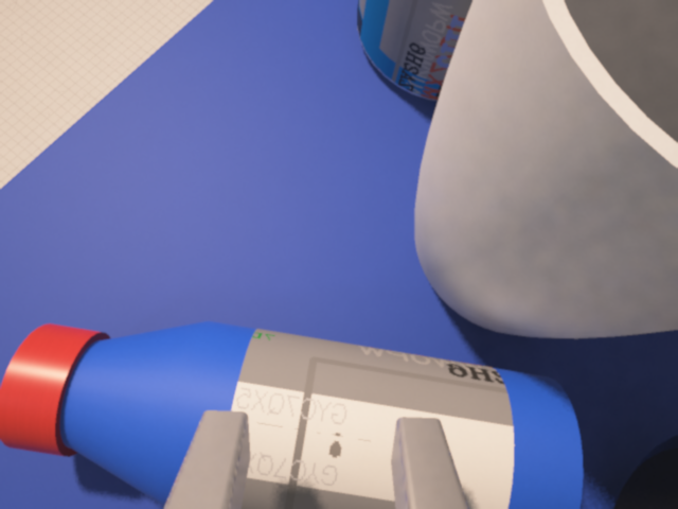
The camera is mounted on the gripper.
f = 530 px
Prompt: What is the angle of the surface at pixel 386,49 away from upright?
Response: about 0 degrees

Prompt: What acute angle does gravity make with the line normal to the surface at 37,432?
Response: about 40 degrees

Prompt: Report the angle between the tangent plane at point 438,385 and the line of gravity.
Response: about 51 degrees

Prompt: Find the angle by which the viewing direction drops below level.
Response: about 73 degrees

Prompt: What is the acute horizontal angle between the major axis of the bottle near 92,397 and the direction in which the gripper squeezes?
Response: about 7 degrees

